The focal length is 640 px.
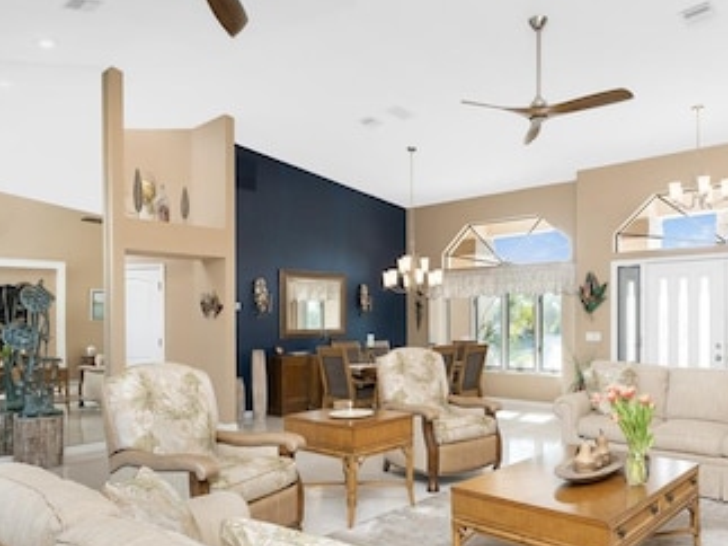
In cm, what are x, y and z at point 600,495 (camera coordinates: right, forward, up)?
(106, 271, -100)

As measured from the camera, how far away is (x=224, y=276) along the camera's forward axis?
7.31 meters

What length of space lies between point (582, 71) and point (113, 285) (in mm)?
4458

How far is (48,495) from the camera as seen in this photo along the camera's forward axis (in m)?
1.54

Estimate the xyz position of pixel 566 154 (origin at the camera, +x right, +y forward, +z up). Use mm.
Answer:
(2378, 7407, 1353)

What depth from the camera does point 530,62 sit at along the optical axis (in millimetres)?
5186

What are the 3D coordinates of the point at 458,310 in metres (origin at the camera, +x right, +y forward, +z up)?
(1.49, 9.76, -0.60)

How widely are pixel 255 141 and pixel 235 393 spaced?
9.93ft

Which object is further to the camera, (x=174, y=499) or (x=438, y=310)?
(x=438, y=310)

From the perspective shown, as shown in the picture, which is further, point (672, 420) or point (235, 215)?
point (235, 215)

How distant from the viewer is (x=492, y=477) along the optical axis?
3.07 m

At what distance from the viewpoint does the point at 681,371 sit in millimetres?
4806

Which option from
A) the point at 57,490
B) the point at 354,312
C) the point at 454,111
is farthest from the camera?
the point at 354,312

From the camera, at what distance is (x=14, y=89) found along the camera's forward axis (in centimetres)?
597

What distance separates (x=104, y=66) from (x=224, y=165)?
1.73m

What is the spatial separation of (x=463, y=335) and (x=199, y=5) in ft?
20.7

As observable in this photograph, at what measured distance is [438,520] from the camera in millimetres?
3822

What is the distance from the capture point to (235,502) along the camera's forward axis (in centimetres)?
239

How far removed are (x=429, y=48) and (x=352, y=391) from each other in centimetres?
381

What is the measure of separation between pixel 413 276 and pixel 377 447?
4210 mm

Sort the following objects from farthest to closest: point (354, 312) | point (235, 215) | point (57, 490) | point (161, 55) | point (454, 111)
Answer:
point (354, 312) > point (235, 215) > point (454, 111) > point (161, 55) > point (57, 490)

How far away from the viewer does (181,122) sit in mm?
7400
